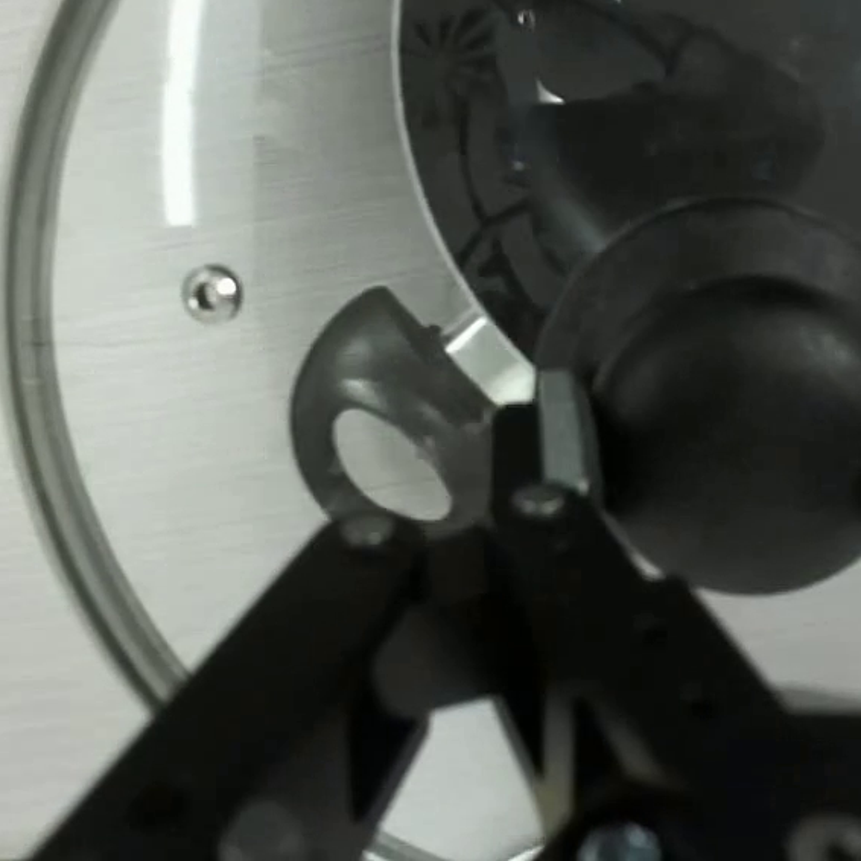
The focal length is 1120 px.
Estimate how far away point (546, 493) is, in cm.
12.6
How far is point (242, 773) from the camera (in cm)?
8.6
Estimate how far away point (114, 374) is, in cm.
44.3
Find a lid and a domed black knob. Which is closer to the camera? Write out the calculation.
Lid: pixel (758, 49), depth: about 20.8 cm
Domed black knob: pixel (732, 326), depth: about 15.7 cm
Compare the depths: 15.7 < 20.8
Closer to the camera: domed black knob
